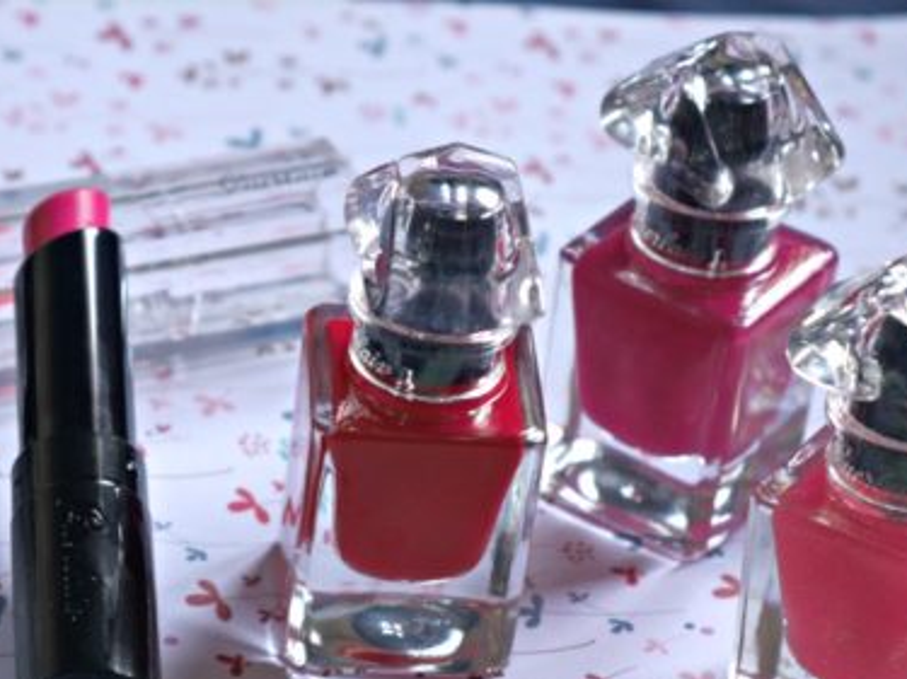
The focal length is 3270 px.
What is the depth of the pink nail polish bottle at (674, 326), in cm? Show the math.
Edges: (741, 31), (642, 549)
Real size ≈ 6.9 cm
Size in pixels = √((741 - 642)² + (549 - 31)²) = 527 px
Distance = focal length · real size / size in pixels = 3270 · 6.9 / 527 = 42.8 cm
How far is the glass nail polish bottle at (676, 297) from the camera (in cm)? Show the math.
Edges: (745, 34), (642, 550)
Real size ≈ 6.9 cm
Size in pixels = √((745 - 642)² + (550 - 34)²) = 526 px
Distance = focal length · real size / size in pixels = 3270 · 6.9 / 526 = 42.9 cm
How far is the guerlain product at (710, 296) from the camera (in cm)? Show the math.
Edges: (757, 33), (654, 555)
Real size ≈ 7.0 cm
Size in pixels = √((757 - 654)² + (555 - 33)²) = 532 px
Distance = focal length · real size / size in pixels = 3270 · 7.0 / 532 = 43.0 cm
